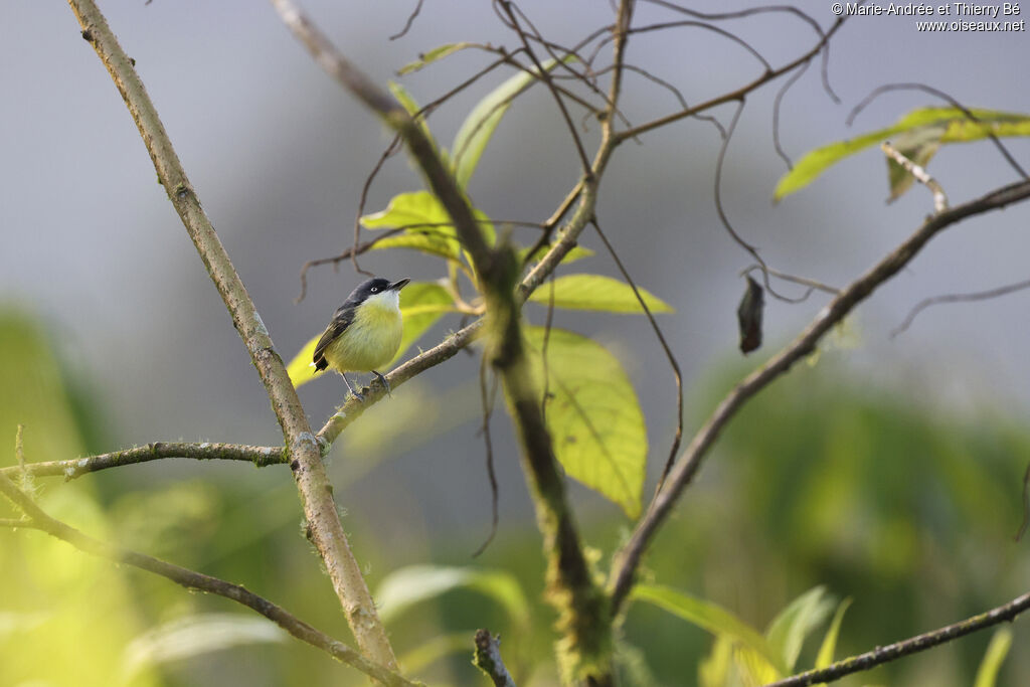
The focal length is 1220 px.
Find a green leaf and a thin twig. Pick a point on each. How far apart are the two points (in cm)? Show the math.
Green leaf: at (591, 415), depth ≈ 77.9 cm
Thin twig: at (664, 349), depth ≈ 65.7 cm
Difference across the image ≈ 5.3 cm
Depth difference = 77.9 - 65.7 = 12.2 cm
Distance = sqrt(difference across the image^2 + depth difference^2) = sqrt(5.3^2 + 12.2^2) = 13.3 cm
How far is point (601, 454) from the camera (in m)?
0.773
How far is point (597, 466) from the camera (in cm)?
77.2
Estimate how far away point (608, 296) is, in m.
0.832
